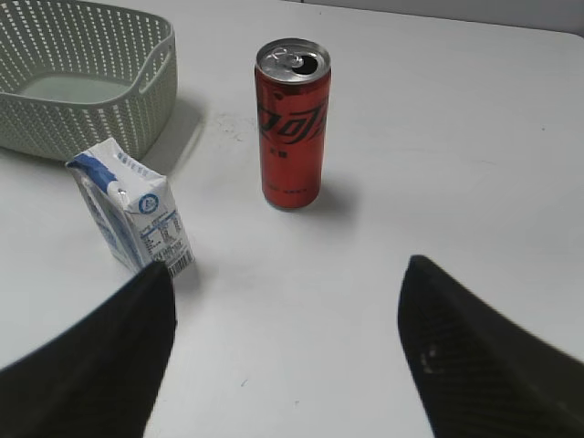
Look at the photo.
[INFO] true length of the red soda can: 0.145 meters
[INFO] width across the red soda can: 0.051 meters
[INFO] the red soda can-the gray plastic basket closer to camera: the red soda can
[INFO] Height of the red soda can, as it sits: 0.141 meters
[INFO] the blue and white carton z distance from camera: 0.282 meters
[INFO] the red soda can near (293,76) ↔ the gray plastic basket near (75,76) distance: 0.332 meters
